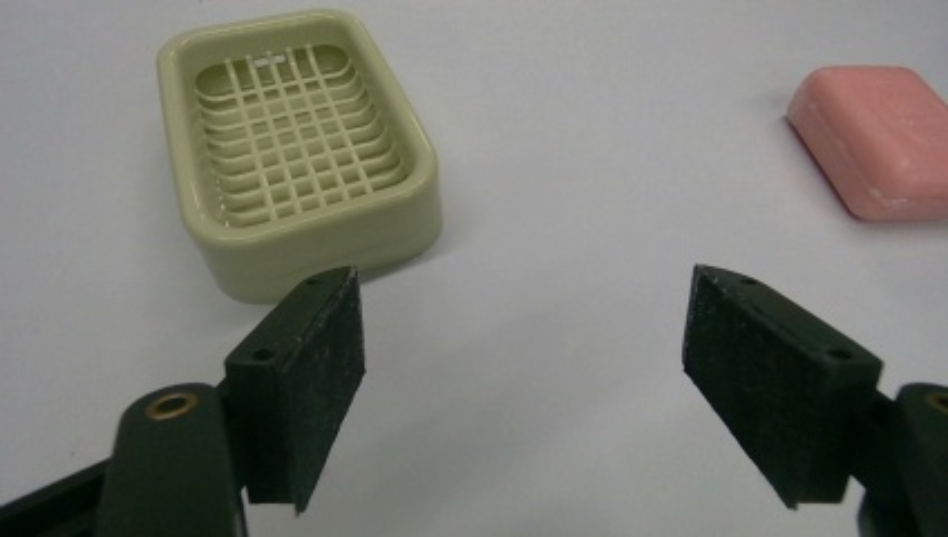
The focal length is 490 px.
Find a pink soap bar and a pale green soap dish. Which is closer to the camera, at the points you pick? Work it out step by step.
Pink soap bar: pixel (866, 115), depth ≈ 20.6 cm
Pale green soap dish: pixel (305, 162), depth ≈ 18.4 cm
Depths: 18.4 < 20.6
Answer: pale green soap dish
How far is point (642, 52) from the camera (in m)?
0.268
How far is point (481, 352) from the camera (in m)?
0.164
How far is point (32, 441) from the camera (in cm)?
14.0
